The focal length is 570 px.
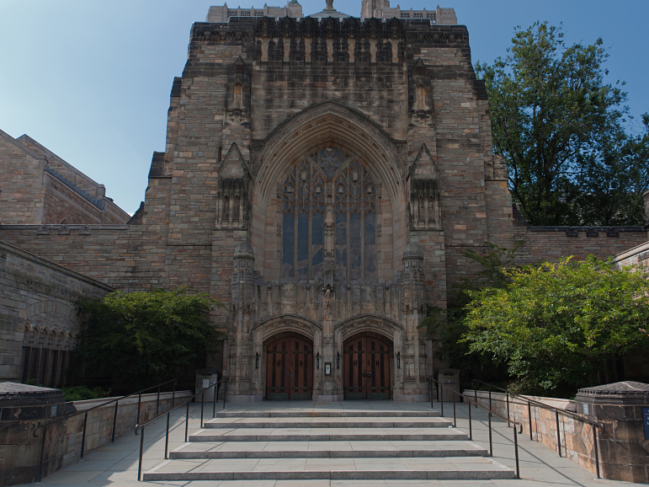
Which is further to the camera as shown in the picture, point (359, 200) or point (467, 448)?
point (359, 200)

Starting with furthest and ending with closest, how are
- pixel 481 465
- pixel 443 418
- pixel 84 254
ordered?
pixel 84 254, pixel 443 418, pixel 481 465

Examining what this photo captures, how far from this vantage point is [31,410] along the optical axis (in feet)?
28.7

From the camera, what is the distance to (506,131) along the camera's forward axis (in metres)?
29.7

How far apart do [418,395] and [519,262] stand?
7.00 meters

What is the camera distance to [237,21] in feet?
72.5

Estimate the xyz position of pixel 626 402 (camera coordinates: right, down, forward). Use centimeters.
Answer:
(466, 245, 872)

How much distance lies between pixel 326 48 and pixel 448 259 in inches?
357

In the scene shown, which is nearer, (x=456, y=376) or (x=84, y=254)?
(x=456, y=376)

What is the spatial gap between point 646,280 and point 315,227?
36.3 ft

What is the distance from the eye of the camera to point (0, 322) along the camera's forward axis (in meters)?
12.5

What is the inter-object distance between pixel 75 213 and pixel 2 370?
637 inches

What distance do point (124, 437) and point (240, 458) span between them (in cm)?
333

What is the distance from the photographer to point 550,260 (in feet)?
66.7

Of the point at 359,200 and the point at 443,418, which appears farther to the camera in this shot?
the point at 359,200

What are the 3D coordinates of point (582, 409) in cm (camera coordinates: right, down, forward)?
(426, 274, 934)

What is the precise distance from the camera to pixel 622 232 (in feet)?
69.0

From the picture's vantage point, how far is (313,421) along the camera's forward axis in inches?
474

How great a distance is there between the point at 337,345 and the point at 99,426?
279 inches

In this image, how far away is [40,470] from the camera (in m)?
8.65

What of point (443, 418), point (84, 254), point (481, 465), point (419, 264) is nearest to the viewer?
point (481, 465)

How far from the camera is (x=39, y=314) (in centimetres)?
1397

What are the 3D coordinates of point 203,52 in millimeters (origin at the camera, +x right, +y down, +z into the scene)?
(-4649, -7334, 21969)
